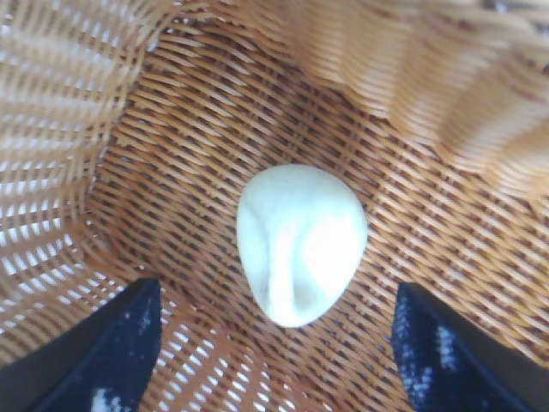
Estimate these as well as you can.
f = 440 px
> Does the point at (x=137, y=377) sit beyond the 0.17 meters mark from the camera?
no
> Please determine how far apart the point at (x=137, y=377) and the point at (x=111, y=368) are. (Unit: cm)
1.7 centimeters
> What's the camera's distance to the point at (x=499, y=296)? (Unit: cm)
21.0 centimeters
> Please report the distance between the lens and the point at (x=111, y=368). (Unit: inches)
3.5 inches
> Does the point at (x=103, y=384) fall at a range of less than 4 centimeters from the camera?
no
